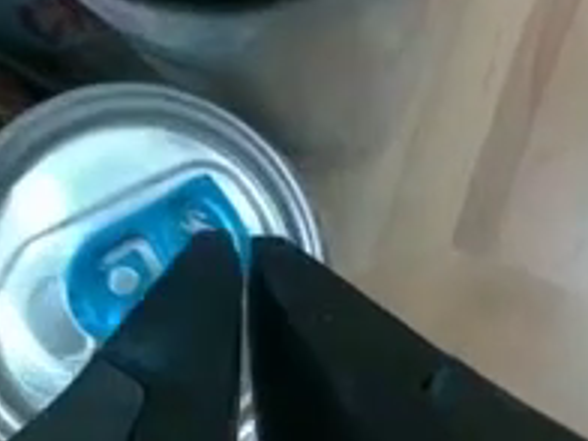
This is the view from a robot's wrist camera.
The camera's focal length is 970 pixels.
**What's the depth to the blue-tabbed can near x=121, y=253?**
12.5 cm

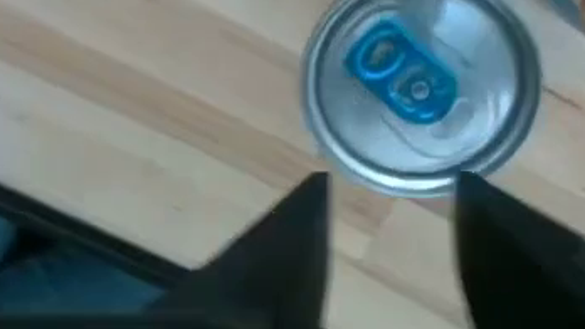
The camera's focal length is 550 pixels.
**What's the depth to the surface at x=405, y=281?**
30.2 cm

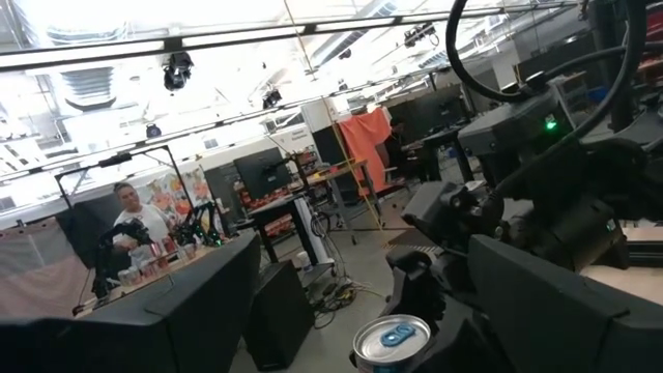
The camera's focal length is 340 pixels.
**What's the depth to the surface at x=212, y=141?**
485.6 cm

